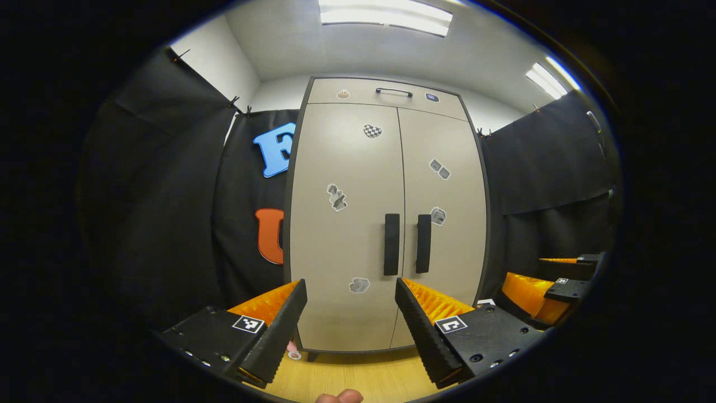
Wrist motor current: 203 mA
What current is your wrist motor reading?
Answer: 203 mA
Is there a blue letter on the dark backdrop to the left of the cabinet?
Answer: Yes, a blue letter hangs on the dark backdrop to the left of the cabinet.
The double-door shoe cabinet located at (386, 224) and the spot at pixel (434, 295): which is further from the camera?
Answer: double-door shoe cabinet located at (386, 224)
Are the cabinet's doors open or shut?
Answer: The cabinet's doors are shut.
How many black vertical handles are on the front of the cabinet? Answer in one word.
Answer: Two
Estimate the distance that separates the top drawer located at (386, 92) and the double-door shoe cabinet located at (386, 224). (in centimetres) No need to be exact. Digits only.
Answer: 44
